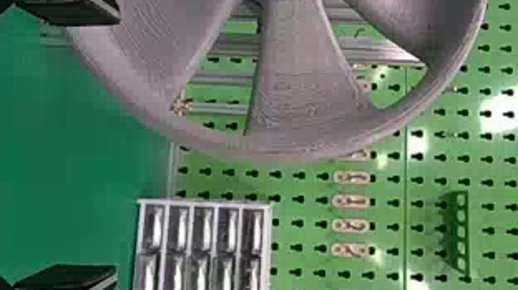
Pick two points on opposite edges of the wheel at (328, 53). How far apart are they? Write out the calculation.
True span ≈ 22.9 cm
Edge pixels: (80, 53), (467, 53)
Span in the image = 467 - 80 = 387 px
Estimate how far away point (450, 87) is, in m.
0.781
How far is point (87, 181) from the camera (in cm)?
46.7
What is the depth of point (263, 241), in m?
0.595
